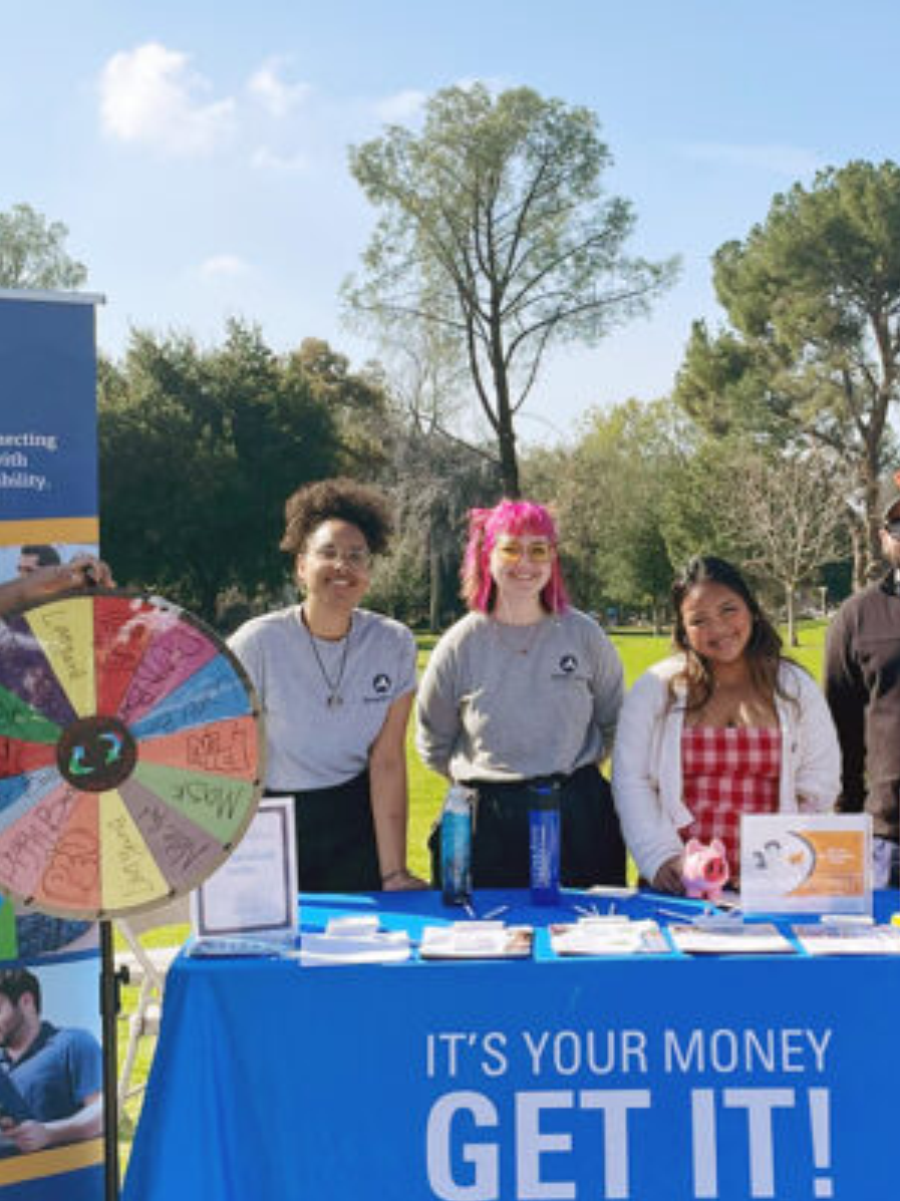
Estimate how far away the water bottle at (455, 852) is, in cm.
361.1
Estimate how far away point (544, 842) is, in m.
3.643
